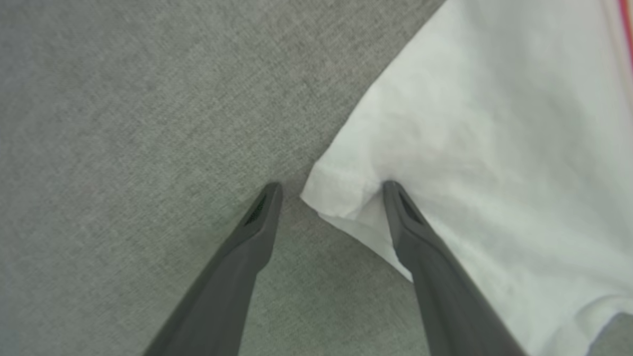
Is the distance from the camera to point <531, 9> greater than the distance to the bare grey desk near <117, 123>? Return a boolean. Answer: False
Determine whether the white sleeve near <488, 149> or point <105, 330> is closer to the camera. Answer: I'd say the white sleeve near <488, 149>.
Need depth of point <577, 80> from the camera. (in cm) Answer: Maybe 7.5 centimetres.
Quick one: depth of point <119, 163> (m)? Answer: Approximately 0.097 metres.
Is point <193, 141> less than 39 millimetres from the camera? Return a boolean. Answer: False
